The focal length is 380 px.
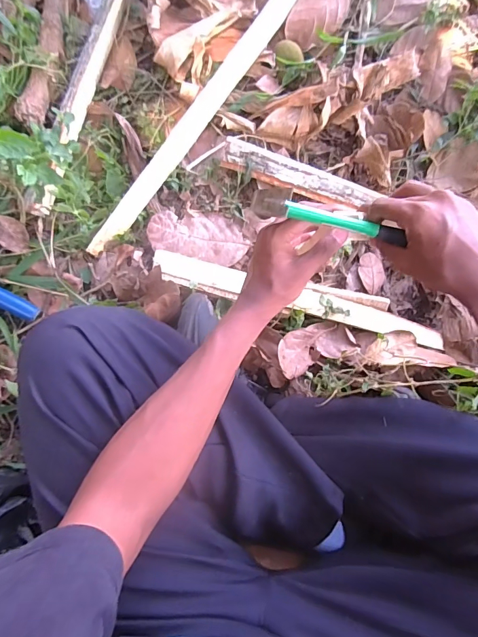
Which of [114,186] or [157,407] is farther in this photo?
[114,186]

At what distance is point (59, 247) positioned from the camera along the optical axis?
0.556 metres

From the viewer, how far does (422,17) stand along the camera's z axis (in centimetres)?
57.6

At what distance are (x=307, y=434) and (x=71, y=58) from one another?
0.644 m

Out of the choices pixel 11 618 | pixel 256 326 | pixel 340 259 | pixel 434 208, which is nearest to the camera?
pixel 11 618

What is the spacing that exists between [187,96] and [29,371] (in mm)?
452

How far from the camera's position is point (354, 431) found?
472mm

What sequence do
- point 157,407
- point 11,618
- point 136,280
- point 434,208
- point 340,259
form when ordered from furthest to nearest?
point 340,259 → point 136,280 → point 157,407 → point 434,208 → point 11,618

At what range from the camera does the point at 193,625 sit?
0.380 m

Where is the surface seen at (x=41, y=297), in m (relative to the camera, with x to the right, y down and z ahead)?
(-0.286, -0.031, 0.550)

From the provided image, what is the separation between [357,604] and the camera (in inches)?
16.09

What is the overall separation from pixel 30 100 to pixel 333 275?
1.687ft

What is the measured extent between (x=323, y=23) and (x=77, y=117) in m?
0.396

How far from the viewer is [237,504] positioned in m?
0.433

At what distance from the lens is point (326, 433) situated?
0.481 metres

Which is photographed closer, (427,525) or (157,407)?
(157,407)

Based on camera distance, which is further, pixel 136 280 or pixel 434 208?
pixel 136 280

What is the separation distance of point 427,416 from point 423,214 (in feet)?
0.887

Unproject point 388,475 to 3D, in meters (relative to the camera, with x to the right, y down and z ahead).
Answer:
(0.174, 0.183, 0.445)

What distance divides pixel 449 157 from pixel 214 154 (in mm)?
368

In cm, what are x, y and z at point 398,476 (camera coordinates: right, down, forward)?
(18.4, 18.2, 43.8)

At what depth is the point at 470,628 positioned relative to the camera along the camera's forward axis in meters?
0.374

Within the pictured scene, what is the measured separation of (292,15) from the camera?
0.576 meters
